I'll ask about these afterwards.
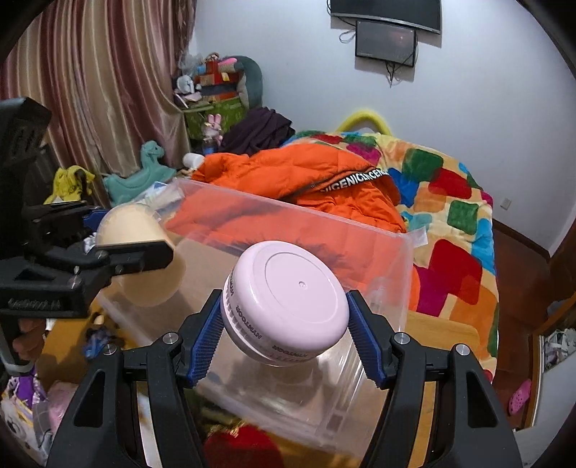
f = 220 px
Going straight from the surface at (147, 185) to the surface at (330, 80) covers 160.6 cm.
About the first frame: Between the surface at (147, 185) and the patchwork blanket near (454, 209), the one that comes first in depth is the patchwork blanket near (454, 209).
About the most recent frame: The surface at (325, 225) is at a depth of 18.9 cm.
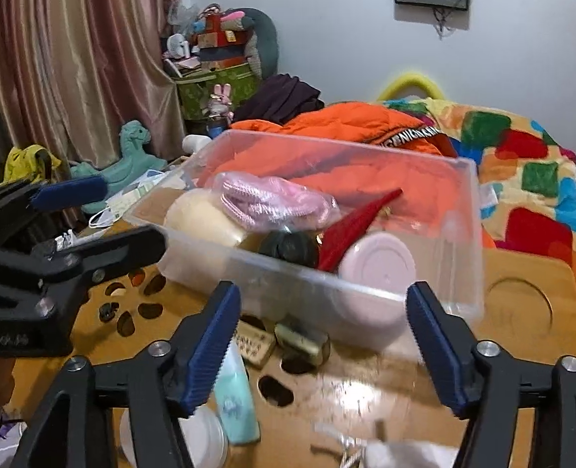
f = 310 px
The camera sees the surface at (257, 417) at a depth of 17.3 cm.
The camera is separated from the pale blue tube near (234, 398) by 16.7 cm.
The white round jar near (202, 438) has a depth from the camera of 13.8 cm.
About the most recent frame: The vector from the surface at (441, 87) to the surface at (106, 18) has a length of 201.0 cm.
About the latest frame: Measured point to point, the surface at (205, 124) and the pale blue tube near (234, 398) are 188.1 cm apart.
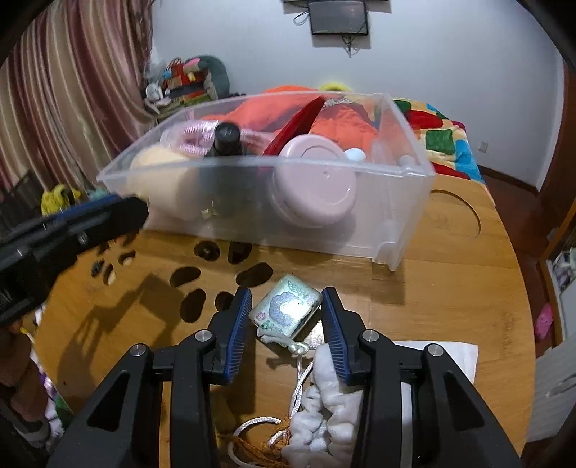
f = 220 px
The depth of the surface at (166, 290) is 14.9 cm.
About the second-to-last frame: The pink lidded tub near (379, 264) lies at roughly 18.6 cm from the camera.
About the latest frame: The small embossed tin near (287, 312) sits 10.9 cm from the camera.
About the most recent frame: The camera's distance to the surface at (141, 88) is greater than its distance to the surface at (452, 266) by 118.0 cm.
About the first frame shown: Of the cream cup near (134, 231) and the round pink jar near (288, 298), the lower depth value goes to the round pink jar.
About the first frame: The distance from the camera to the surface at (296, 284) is 9.6 cm.
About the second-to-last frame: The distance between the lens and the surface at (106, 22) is 124.4 cm.
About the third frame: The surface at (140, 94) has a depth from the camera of 131.2 cm.
